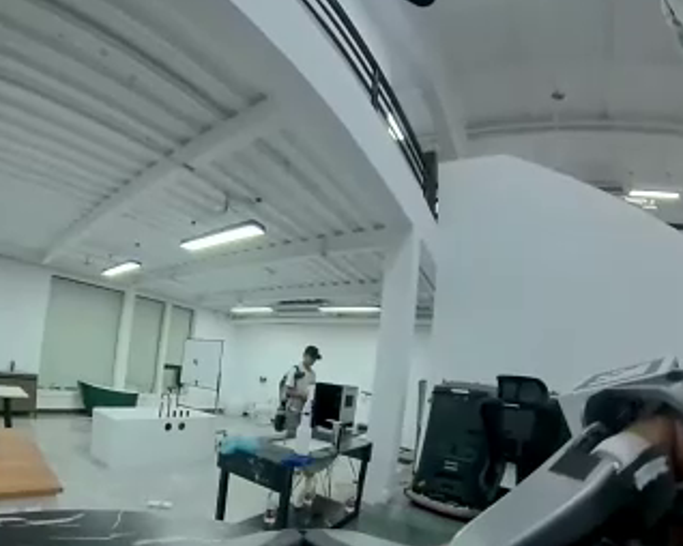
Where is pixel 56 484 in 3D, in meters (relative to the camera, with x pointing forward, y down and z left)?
(0.752, 0.715, 1.066)

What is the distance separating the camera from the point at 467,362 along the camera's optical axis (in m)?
3.267

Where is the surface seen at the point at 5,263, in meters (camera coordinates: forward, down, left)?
(3.871, -0.601, 5.411)

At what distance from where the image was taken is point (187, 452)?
3416mm

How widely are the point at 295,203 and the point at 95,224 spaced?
2.297 meters

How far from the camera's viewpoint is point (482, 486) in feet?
5.669

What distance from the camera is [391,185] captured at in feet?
8.408

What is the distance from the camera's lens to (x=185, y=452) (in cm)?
338.4

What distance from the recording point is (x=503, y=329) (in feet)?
10.591

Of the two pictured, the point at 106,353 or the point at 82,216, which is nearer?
the point at 82,216

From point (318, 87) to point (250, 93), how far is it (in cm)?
57.3

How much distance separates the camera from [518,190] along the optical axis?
364.3 cm

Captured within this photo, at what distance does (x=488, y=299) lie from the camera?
3.404m

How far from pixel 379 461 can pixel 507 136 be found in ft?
22.670

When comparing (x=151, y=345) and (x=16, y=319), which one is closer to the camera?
(x=16, y=319)

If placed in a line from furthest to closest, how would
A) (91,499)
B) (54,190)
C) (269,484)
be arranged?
(54,190) > (91,499) > (269,484)

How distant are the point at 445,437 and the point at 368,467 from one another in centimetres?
70.3

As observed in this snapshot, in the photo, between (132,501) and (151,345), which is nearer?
(132,501)

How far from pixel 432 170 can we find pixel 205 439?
15.485 ft

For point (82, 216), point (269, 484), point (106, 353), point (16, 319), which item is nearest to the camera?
point (269, 484)

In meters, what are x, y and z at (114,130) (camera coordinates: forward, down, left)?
(2.148, -1.182, 1.624)

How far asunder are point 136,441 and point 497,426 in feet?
11.861

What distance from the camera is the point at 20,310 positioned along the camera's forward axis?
395.3 centimetres
